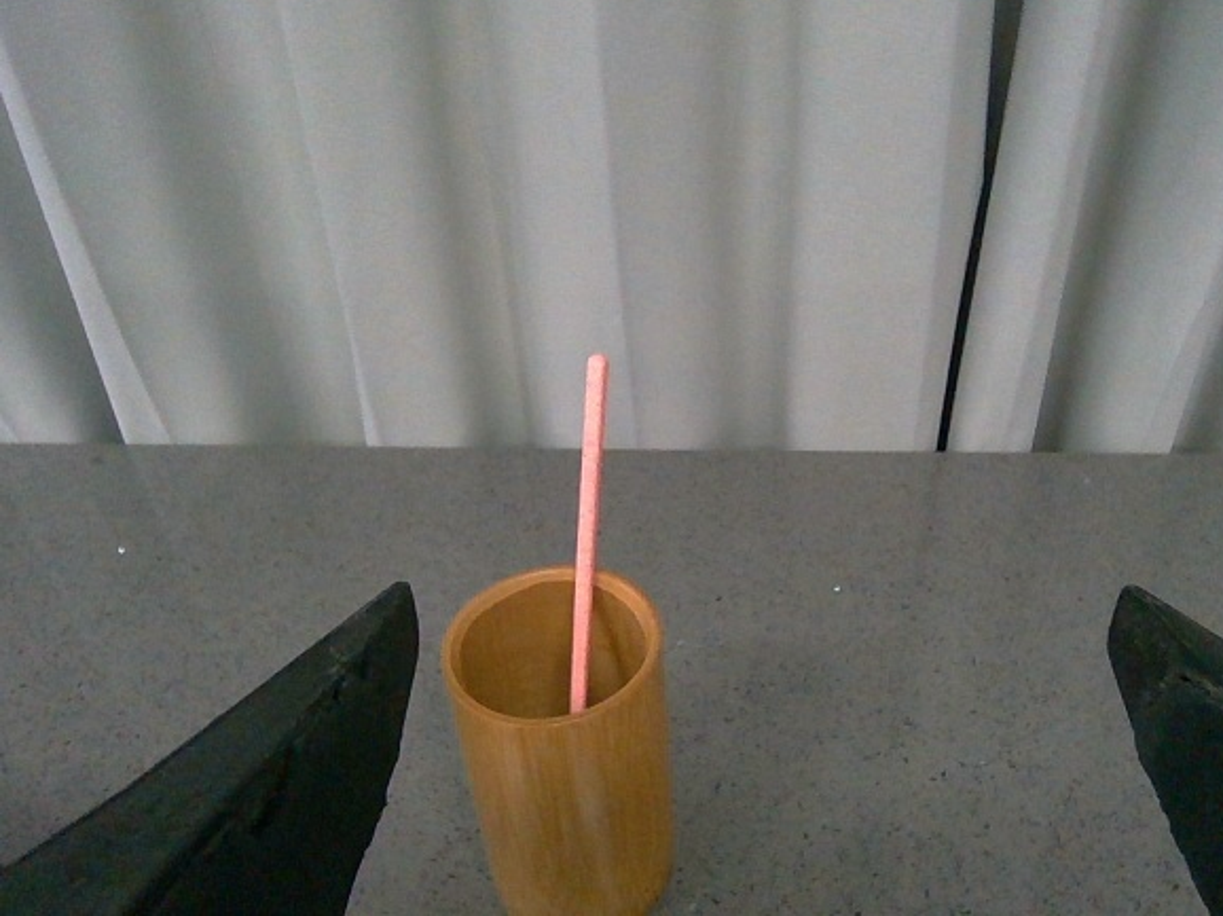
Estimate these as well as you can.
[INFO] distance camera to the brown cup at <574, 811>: 289 mm
